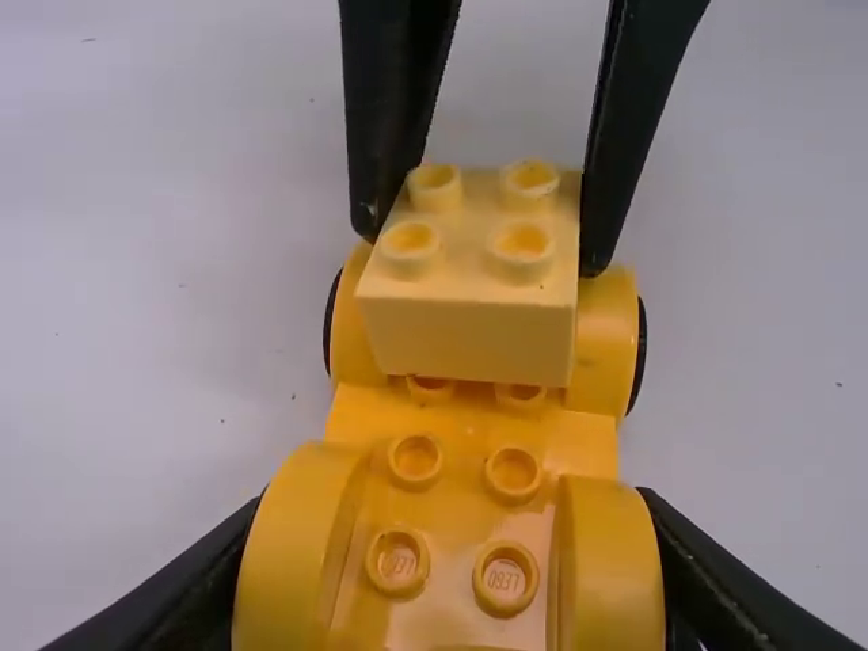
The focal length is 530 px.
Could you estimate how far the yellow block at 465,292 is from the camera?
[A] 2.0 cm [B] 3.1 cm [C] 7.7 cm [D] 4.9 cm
[C]
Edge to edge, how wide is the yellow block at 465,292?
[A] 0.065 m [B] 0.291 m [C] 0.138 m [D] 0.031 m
[D]
